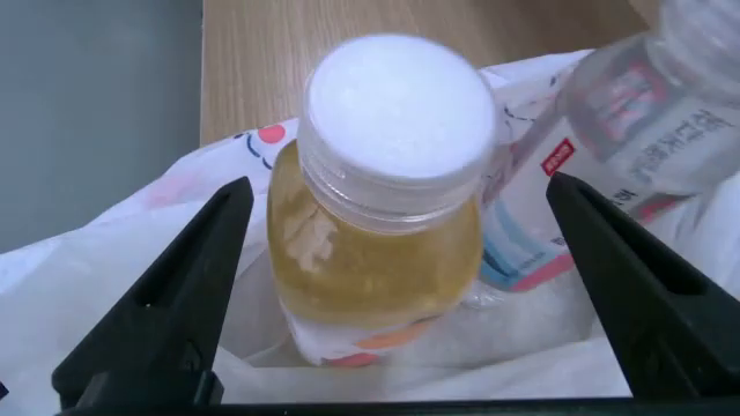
- How long would a straight line from the surface at (37, 188) to the surface at (696, 207) be? In cm, please.
- 129.9 cm
- How far is the surface at (696, 207) from where the picture was taken? In cm, please.
- 18.2 cm
- Camera distance of the surface at (37, 188)? In cm, please.
- 97.4 cm
- What distance is the surface at (27, 132) from the camera at? In cm, please.
- 104.5 cm
- Which of the surface at (685, 234) or the surface at (295, 19) is the shorter distance from the camera?
- the surface at (685, 234)
- What's the depth to the surface at (176, 86)? In cm, please.
- 116.8 cm
